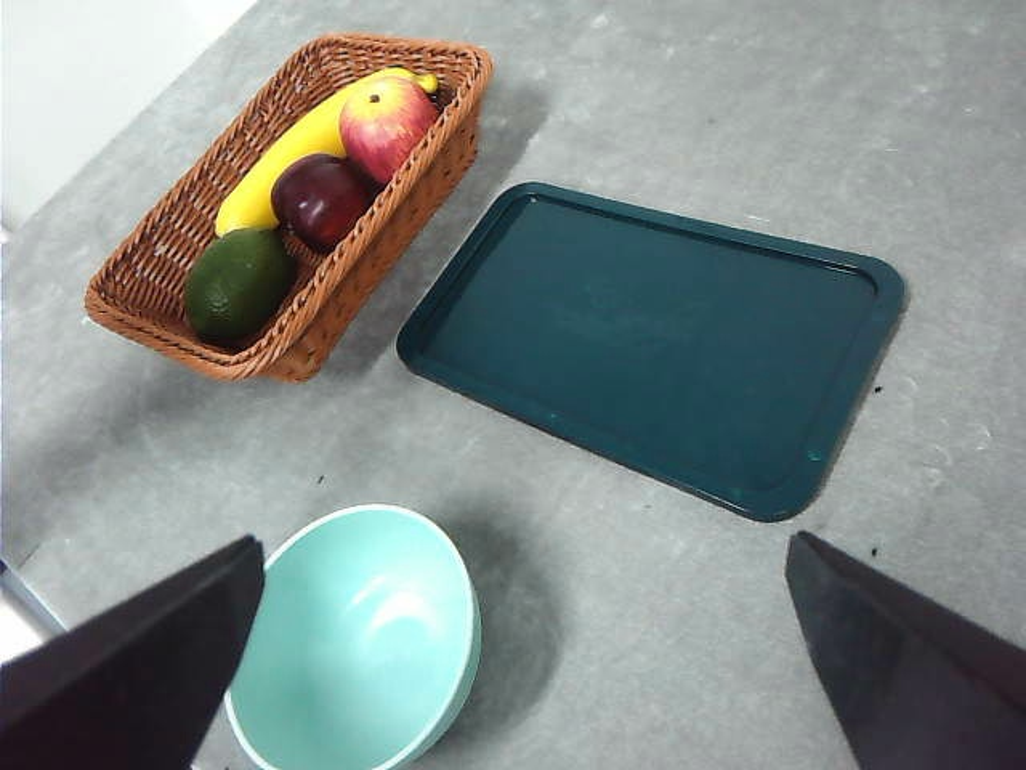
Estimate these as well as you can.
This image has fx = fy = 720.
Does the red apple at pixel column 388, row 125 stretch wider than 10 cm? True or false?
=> false
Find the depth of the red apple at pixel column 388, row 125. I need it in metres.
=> about 0.487 m
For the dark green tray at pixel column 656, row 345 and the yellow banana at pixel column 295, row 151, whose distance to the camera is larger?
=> the yellow banana
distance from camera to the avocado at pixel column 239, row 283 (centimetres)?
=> about 47.0 cm
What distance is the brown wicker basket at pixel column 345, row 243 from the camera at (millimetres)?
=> about 445 mm
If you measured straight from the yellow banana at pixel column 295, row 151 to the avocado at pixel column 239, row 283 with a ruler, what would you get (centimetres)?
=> about 13.0 cm
